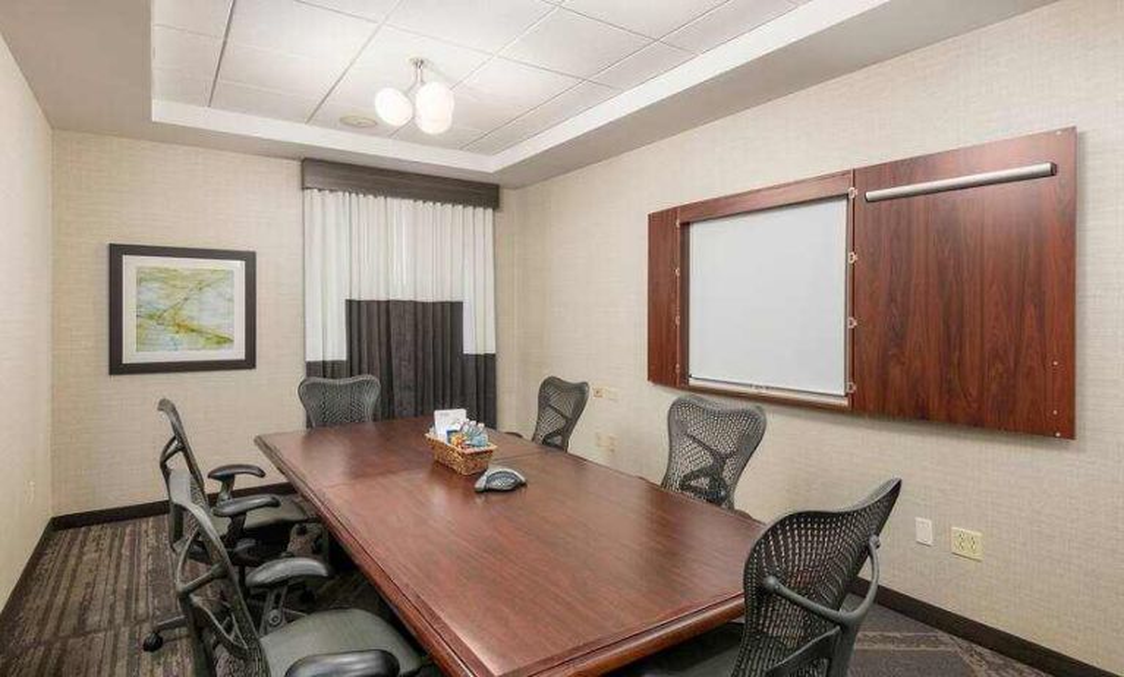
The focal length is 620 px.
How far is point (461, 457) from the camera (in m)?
2.557
